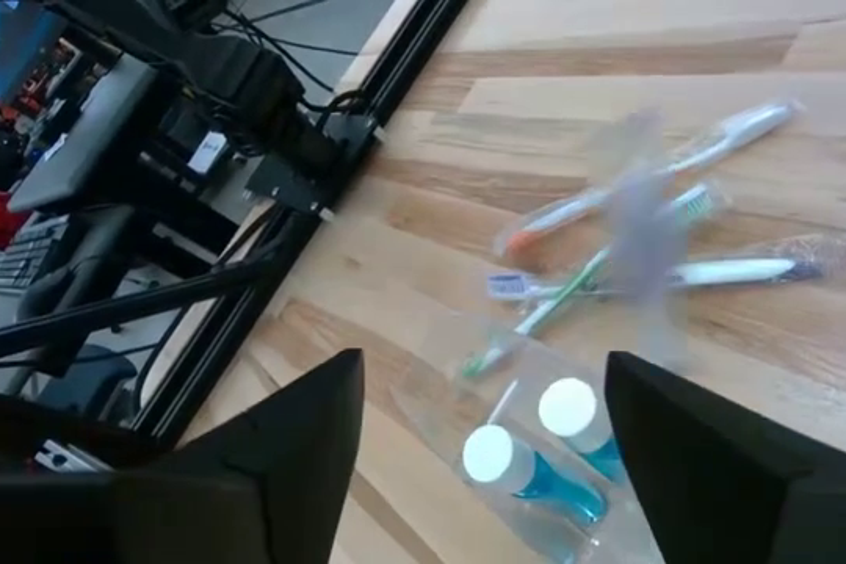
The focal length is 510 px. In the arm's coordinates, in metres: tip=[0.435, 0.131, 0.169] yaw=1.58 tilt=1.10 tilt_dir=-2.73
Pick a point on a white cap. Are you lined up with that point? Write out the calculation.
White cap: pixel (497, 456)
Going straight down, the gripper lands at: (708, 509)
Gap right in the image ≈ -0.050 m
Gap up in the image ≈ 0.010 m
Image right, in the arm's axes = (cos(yaw), sin(yaw)) = (cos(1.58), sin(1.58)) = (-0.009, 1.000)
Image up, in the arm's axes = (-sin(yaw), cos(yaw)) = (-1.000, -0.009)
Move = gap right × image right + gap up × image up = -0.050 × (-0.009, 1.000) + 0.010 × (-1.000, -0.009) = (-0.010, -0.050) m
New position = tip + move = (0.435, 0.131) + (-0.010, -0.050) = (0.425, 0.081) m
Distance to move = √((-0.010)² + (-0.050)²) = 0.051 m
Lined up (within 0.02 m)? 0.051 ≥ 0.02, so no
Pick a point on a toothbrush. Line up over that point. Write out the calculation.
Toothbrush: pixel (696, 204)
Going straight down, the gripper lands at: (708, 509)
Gap right in the image ≈ 0.040 m (measured parallel to the ground, though from here the point appears left of the landing spot)
Gap up in the image ≈ 0.163 m
Image right, in the arm's axes = (cos(yaw), sin(yaw)) = (cos(1.58), sin(1.58)) = (-0.009, 1.000)
Image up, in the arm's axes = (-sin(yaw), cos(yaw)) = (-1.000, -0.009)
Move = gap right × image right + gap up × image up = 0.040 × (-0.009, 1.000) + 0.163 × (-1.000, -0.009) = (-0.163, 0.039) m
New position = tip + move = (0.435, 0.131) + (-0.163, 0.039) = (0.272, 0.170) m
Distance to move = √((-0.163)² + 0.039²) = 0.168 m
Lined up before moving (within 0.02 m)? 0.168 ≥ 0.02, so no
